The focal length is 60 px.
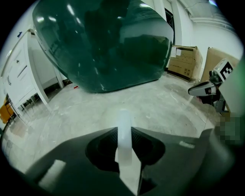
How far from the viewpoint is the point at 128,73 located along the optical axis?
1.000ft

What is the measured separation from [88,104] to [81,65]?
0.192m

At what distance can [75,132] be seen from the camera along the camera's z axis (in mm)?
157

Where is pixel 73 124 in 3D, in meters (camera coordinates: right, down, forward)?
(-0.206, 0.106, 0.181)

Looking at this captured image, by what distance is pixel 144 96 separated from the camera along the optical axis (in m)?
0.315

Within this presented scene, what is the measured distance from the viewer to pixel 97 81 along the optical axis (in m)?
0.273

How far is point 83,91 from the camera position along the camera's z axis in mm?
400

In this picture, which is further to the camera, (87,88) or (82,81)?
(87,88)

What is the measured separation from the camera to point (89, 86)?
0.948 feet

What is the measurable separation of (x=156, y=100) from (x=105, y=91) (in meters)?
0.294

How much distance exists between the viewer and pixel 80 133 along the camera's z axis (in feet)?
0.515

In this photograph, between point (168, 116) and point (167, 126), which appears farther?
point (168, 116)

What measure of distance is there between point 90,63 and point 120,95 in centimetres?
22.1

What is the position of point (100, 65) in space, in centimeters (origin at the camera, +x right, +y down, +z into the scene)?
(-9.9, -14.2, 21.7)

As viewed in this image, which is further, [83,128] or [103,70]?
[103,70]

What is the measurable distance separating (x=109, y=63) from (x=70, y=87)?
25.11 inches

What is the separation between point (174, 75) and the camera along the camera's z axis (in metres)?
0.762
